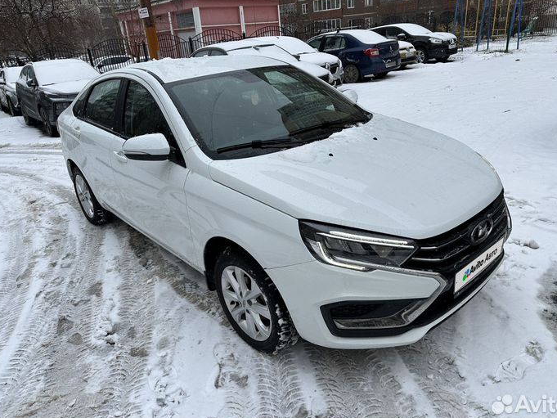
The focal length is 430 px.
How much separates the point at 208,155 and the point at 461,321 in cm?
199

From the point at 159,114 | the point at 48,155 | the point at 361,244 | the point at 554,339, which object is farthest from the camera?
the point at 48,155

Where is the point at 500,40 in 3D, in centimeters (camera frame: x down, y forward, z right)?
(-878, 2236, 1155)

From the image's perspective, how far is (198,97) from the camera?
3204 mm

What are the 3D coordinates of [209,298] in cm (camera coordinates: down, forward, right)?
(70, 343, -54)

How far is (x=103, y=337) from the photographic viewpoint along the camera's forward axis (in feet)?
10.3

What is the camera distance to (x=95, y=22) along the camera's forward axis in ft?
141

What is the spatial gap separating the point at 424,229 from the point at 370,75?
12.5 meters

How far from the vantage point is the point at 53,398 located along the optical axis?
265cm

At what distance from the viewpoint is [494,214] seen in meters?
2.57

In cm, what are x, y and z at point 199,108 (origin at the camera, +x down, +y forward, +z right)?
(-72, 312, -57)

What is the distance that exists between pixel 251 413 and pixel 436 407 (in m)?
0.99

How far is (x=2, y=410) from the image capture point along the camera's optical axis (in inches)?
103

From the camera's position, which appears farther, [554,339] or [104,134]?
[104,134]

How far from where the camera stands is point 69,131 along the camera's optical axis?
4919 millimetres

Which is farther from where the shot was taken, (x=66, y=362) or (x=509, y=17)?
(x=509, y=17)

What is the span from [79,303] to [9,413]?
1.10 metres

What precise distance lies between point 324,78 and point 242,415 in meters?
8.61

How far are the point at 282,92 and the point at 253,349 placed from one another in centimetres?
196

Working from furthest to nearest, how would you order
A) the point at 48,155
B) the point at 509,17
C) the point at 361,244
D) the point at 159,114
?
the point at 509,17
the point at 48,155
the point at 159,114
the point at 361,244

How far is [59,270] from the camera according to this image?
415 cm

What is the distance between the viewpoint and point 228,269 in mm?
2745

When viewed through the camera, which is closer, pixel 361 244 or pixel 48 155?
pixel 361 244
